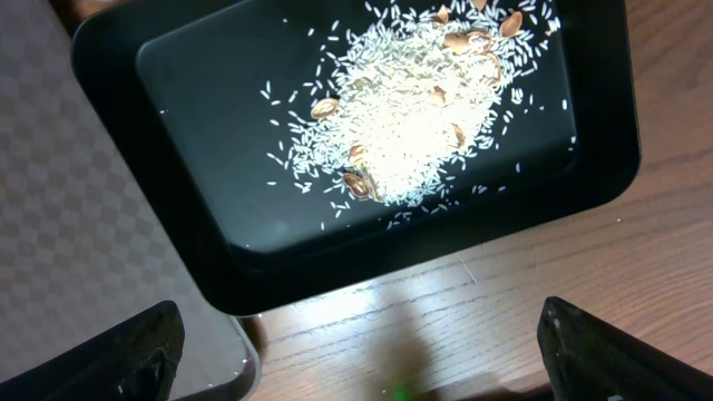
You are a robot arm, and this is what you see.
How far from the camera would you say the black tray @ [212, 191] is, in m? 0.247 meters
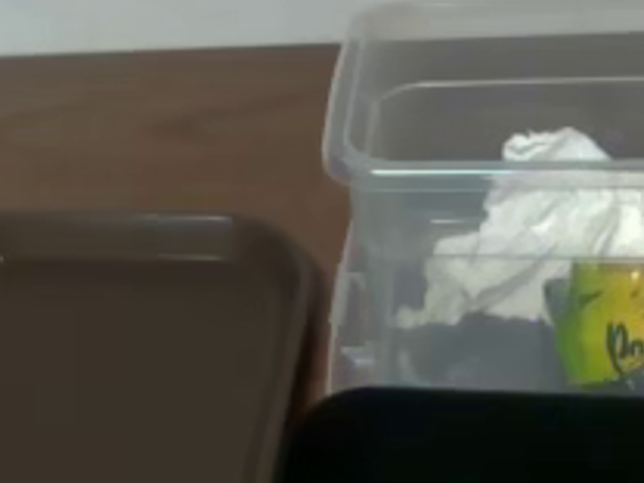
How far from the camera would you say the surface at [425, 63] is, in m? 0.387 meters
